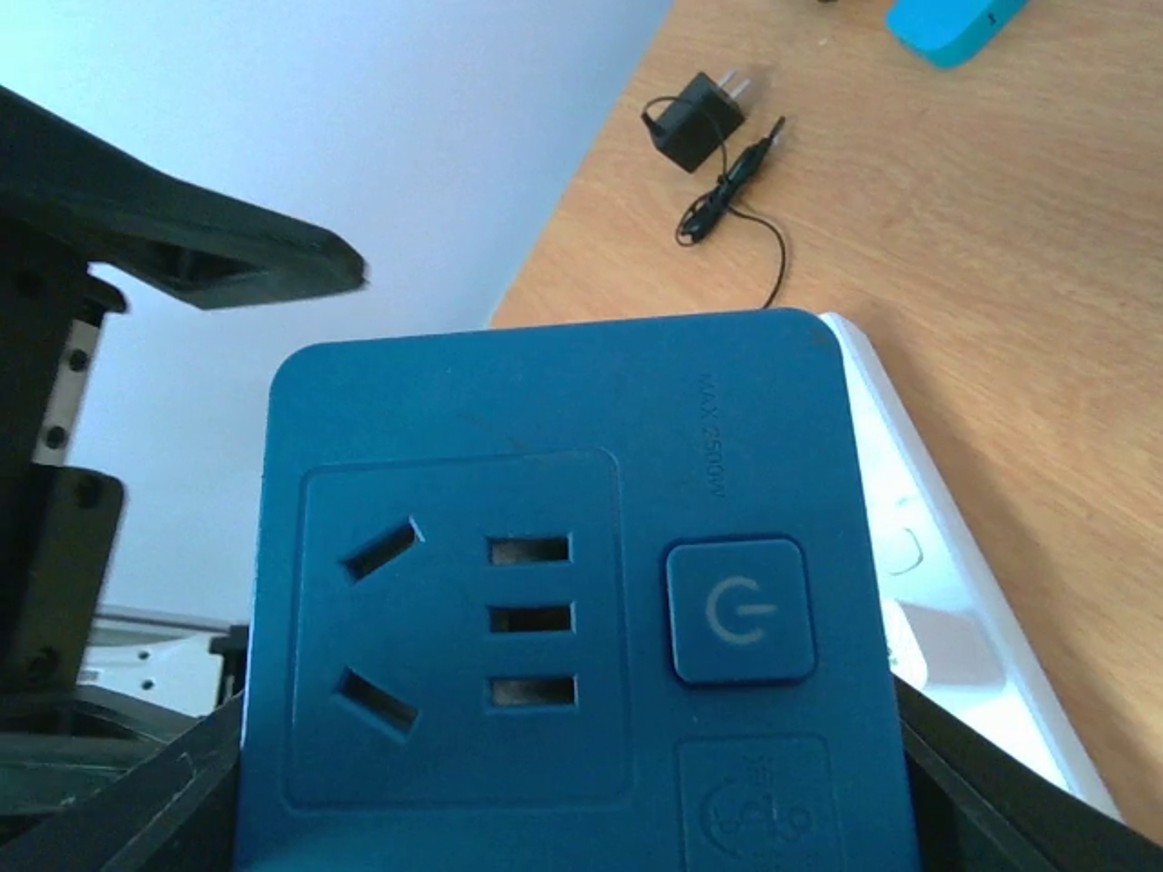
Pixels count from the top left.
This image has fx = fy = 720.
[request] If the long white power strip @ (958,645) marks the destination, how far should the plug @ (704,113) travel left/right, up/down and forward/back as the camera sees it? I need it in cm. Positive means right and up and forward. Format: JSON
[reply] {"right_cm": 3.8, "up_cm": -26.0, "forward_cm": -22.0}
[request] With the power button as reference, answer right or left: where is the long white power strip in the image? Format: JSON
[reply] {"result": "right"}
[request] Starting at the power button in the picture, would you move down or up to reach the plug? Format: JSON
[reply] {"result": "up"}
[request] I'm curious, is the power button wider than 2.6 cm? Format: JSON
[reply] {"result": false}
[request] is the long white power strip farther from the camera than the power button or closer? one word please
Format: JSON
[reply] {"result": "farther"}
